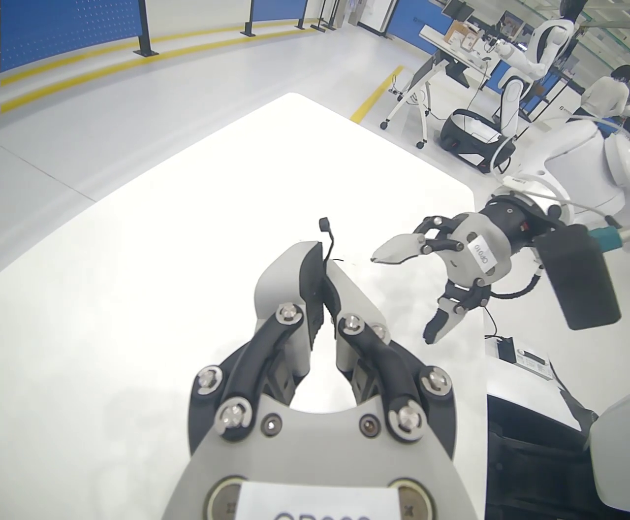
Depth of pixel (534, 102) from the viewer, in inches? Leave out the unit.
141.1
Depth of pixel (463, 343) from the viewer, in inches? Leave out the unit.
13.8
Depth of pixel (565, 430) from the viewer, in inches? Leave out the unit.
22.8
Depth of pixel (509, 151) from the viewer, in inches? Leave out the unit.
82.2
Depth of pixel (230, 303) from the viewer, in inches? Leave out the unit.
11.1
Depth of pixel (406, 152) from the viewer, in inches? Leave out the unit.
25.4
